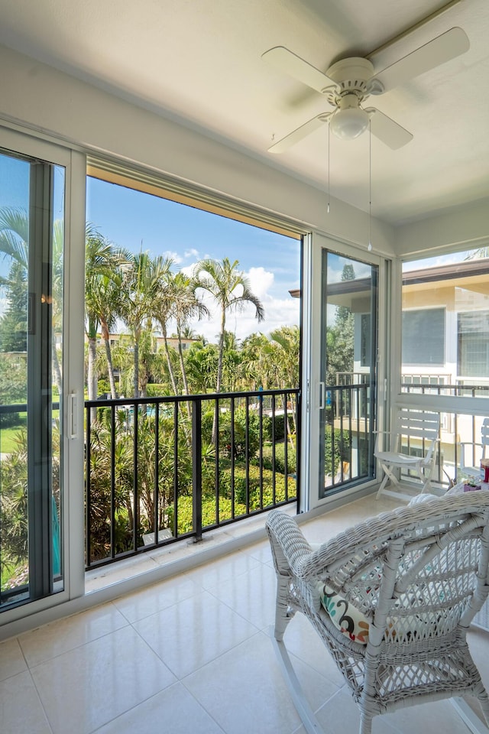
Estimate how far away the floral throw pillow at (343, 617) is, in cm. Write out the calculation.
Edges: (319, 593), (368, 637)
Actual span: about 19.7 cm
Span in the image = sqrt((368 - 319)^2 + (637 - 593)^2) = 66 px
Focal length: about 380 px
Distance from the camera = focal length * actual span / span in the image = 380 * 19.7 / 66 = 113.4 cm
